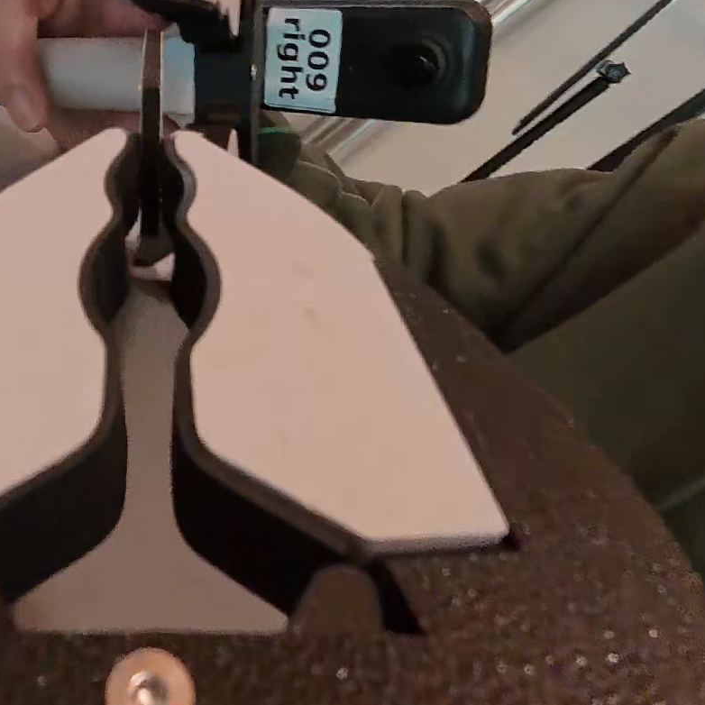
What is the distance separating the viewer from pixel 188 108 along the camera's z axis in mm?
239

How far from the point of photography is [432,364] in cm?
8.6

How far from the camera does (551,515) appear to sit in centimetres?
7.6

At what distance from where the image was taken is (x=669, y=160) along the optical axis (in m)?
0.452

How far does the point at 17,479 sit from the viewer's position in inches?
2.56

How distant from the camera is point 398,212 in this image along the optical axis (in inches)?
18.65

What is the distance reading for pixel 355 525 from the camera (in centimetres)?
7.0

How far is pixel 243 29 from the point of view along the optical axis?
223 millimetres

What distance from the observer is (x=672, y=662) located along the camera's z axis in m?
0.069
